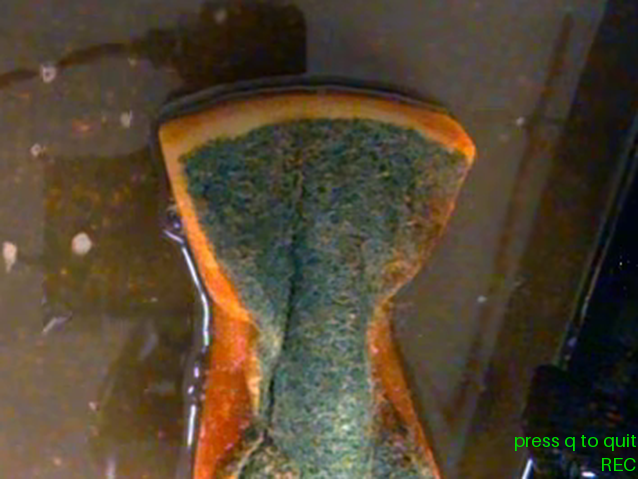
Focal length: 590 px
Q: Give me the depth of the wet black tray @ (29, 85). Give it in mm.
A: around 117 millimeters
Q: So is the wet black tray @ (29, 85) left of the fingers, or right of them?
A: left
